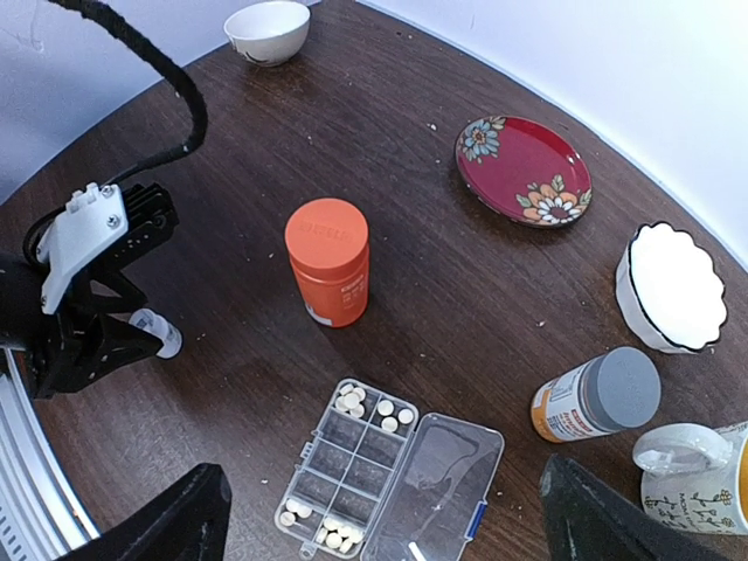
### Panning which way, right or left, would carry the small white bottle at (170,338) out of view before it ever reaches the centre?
right

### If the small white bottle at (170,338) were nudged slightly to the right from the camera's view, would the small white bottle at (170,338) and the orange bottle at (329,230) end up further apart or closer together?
closer together

